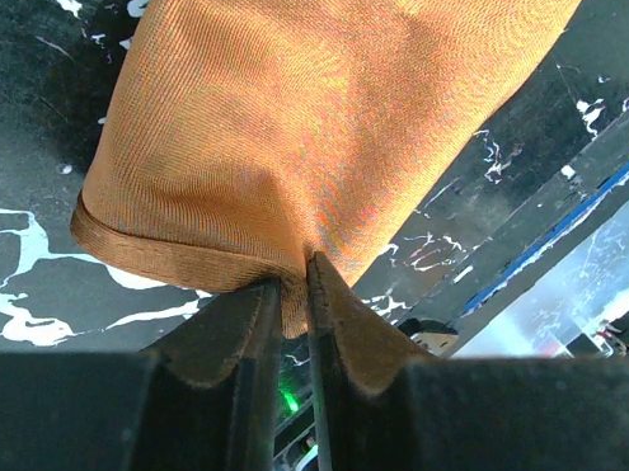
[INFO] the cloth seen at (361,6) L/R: right
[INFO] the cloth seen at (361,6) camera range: 11 cm
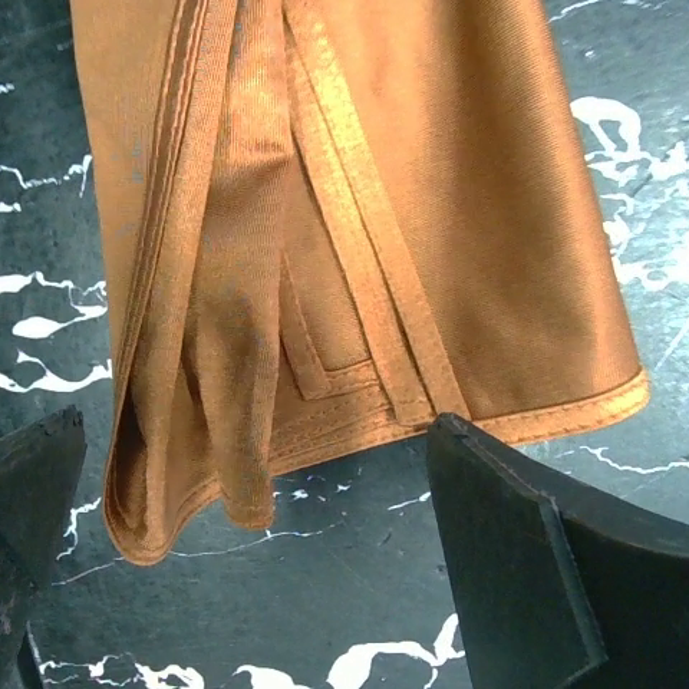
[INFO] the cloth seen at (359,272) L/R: right
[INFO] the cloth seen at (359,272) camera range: 17 cm
